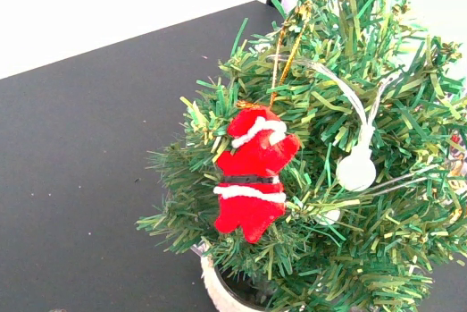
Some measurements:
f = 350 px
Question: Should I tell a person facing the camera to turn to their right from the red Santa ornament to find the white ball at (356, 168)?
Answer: no

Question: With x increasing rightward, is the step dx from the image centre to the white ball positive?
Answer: yes

